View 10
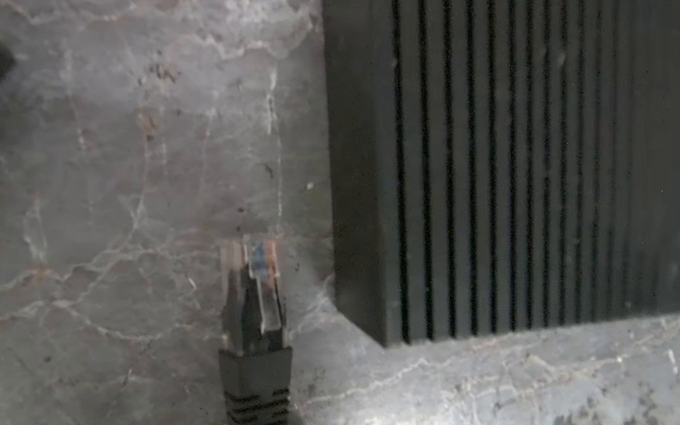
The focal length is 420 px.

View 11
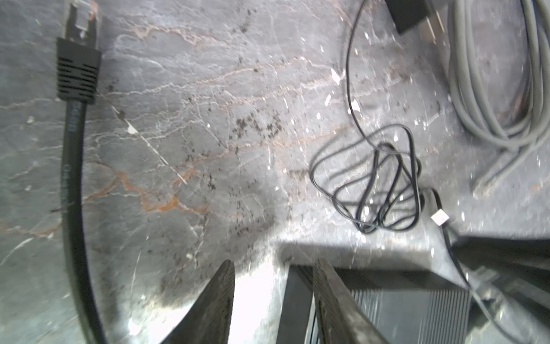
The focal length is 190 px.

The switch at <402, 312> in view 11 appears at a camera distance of 122 millimeters.
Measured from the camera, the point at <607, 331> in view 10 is 114 millimeters away.
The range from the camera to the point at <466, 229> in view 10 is 72 millimeters.
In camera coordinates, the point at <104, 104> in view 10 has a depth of 81 millimeters.
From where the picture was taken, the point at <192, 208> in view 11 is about 106 millimeters away.
